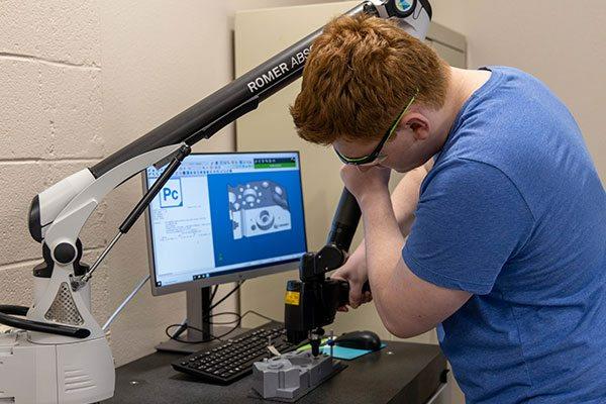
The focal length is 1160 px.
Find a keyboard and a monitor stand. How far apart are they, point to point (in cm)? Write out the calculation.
Keyboard: pixel (234, 355), depth ≈ 299.2 cm
Monitor stand: pixel (195, 321), depth ≈ 322.9 cm
Difference in the image plane ≈ 13.8 cm
Depth difference = 322.9 - 299.2 = 23.7 cm
Distance = √(difference in the image plane² + depth difference²) = √(13.8² + 23.7²) = 27.4 cm
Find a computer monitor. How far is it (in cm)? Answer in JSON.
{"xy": [224, 220], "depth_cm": 318.5}
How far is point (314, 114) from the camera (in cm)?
227.7
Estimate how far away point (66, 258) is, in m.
2.31
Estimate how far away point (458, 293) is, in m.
2.30
